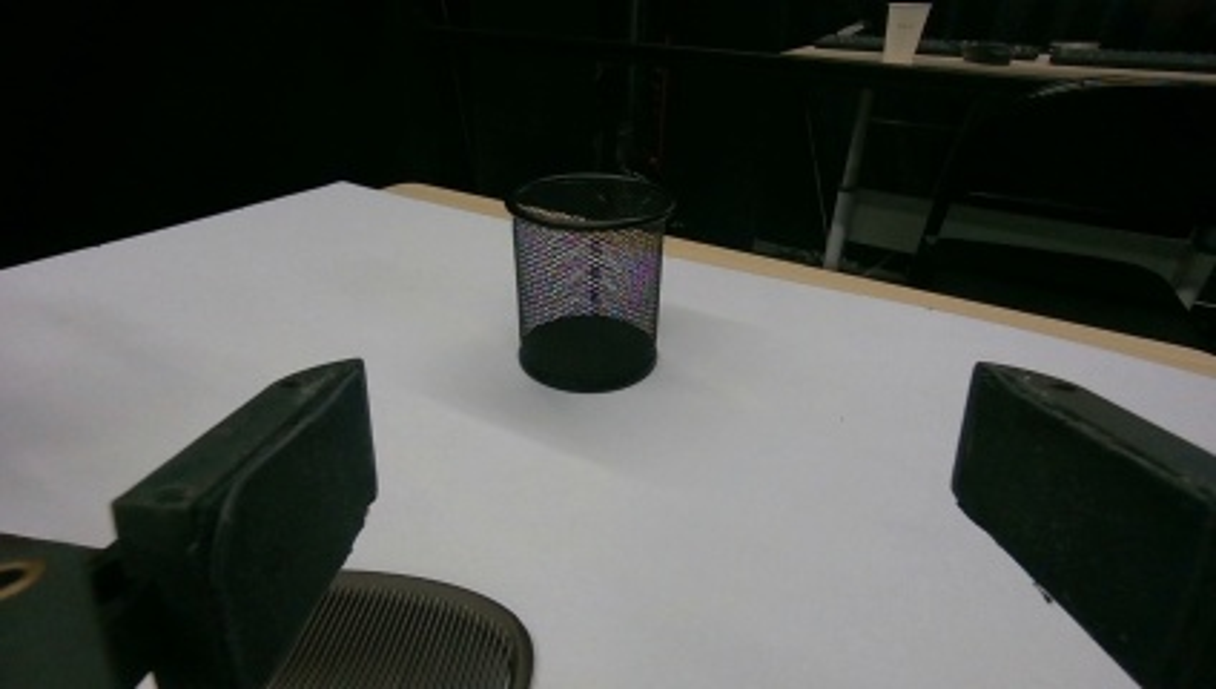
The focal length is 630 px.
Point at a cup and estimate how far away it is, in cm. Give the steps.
Pixel: (575, 202)
Opposite edges: (590, 176), (590, 391)
Size in pixels = 391 − 176 = 215 px
True size ≈ 12.6 cm
Distance = focal length × true size ÷ size in pixels = 630 × 12.6 ÷ 215 = 36.9 cm
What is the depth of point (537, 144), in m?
1.746
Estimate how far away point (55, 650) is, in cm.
4.6
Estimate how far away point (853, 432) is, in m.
0.320
